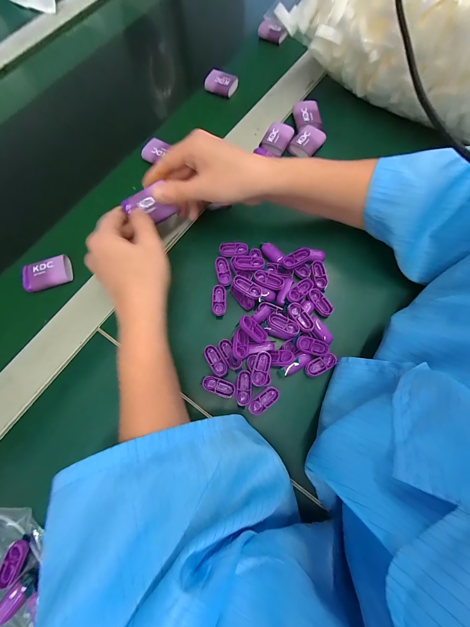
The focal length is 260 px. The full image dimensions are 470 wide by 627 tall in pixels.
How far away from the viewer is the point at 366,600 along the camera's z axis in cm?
13.8

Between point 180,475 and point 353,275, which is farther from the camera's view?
point 353,275

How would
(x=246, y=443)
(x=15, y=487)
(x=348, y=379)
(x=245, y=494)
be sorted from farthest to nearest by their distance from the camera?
1. (x=15, y=487)
2. (x=348, y=379)
3. (x=246, y=443)
4. (x=245, y=494)

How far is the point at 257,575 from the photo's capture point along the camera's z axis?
14.3cm

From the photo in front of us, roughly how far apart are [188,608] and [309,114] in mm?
489

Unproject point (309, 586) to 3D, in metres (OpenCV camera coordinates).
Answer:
(0.043, 0.157, 0.148)

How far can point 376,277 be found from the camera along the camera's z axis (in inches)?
12.23

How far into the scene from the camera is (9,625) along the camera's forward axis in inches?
8.27

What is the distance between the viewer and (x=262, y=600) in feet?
0.437

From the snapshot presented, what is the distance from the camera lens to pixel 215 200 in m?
0.257

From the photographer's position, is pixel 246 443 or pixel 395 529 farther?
pixel 246 443

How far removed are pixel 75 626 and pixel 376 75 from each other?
55.8cm

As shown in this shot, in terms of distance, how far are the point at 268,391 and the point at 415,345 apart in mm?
133

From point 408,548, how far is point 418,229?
246 mm

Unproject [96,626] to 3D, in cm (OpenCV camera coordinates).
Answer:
(-7.2, 16.3, 13.5)

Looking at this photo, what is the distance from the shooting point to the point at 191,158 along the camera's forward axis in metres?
0.251

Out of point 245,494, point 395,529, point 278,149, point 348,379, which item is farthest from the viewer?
point 278,149

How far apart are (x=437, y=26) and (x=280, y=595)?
47.9cm

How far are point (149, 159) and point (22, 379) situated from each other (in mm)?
312

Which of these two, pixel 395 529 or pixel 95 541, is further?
pixel 95 541

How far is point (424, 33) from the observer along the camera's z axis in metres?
0.261

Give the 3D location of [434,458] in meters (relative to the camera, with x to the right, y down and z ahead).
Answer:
(0.107, 0.078, 0.139)

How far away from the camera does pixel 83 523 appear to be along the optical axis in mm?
160
